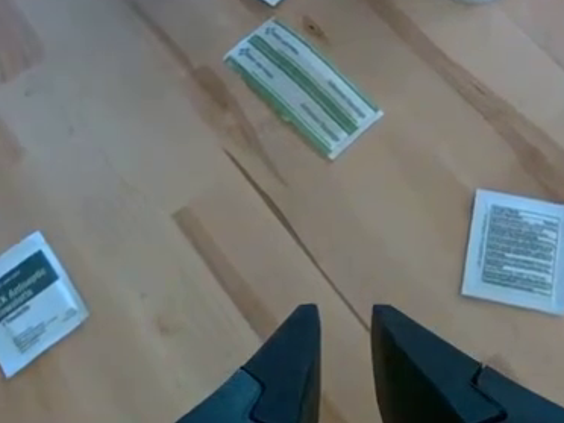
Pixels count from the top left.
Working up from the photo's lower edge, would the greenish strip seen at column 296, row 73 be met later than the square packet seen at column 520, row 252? yes
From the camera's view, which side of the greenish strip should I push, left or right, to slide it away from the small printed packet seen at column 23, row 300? left
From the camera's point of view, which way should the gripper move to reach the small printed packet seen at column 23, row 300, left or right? left
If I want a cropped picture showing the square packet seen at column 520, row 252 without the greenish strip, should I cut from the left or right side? left
